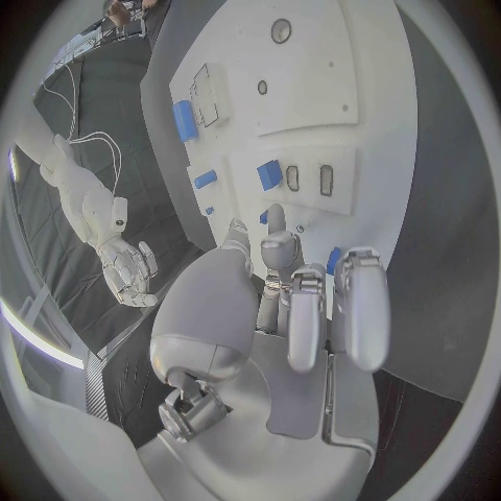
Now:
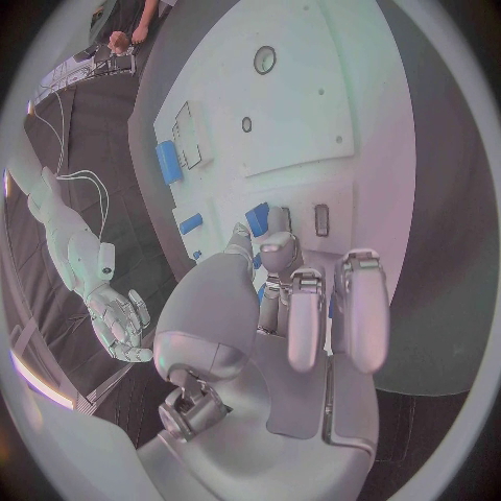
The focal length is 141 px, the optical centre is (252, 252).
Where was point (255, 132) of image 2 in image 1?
[269, 94]
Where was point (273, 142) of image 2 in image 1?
[286, 105]
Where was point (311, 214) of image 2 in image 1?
[317, 173]
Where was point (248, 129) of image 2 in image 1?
[264, 92]
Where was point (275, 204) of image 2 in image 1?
[284, 162]
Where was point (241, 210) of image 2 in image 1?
[253, 166]
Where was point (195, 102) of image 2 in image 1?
[214, 64]
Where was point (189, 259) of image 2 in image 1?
[201, 216]
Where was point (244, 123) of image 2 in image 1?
[260, 86]
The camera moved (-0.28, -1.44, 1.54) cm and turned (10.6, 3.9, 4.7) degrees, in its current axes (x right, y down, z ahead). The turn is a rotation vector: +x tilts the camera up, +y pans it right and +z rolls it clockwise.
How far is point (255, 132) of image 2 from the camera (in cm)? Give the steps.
Same point in image 1: (269, 94)
Lens distortion: too large to triangulate
Depth by eye ~ 11.3 cm
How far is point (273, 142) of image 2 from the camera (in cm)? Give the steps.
Same point in image 1: (286, 105)
Lens distortion: too large to triangulate
Depth by eye ~ 10.7 cm
